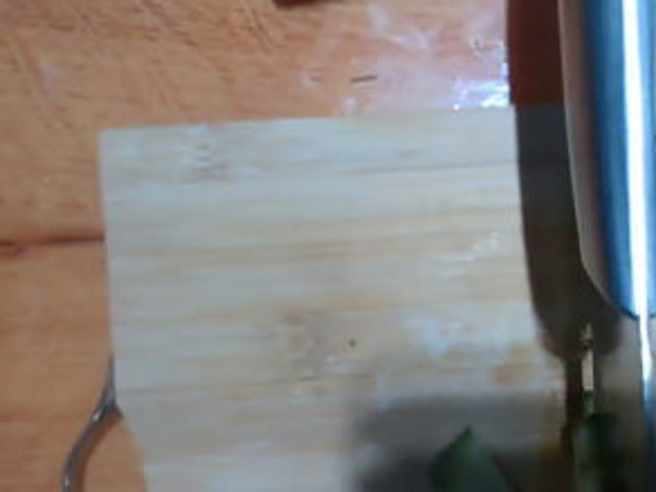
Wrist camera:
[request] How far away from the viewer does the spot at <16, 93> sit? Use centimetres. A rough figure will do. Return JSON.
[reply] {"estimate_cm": 32}
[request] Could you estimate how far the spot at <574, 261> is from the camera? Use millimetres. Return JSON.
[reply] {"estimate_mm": 282}
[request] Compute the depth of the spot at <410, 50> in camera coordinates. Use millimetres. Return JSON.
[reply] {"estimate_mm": 307}
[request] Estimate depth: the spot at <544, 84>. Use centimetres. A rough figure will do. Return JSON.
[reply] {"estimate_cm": 30}
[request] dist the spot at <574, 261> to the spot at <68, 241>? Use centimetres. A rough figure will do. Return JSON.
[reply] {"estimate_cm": 15}
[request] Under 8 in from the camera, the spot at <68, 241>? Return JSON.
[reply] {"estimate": false}
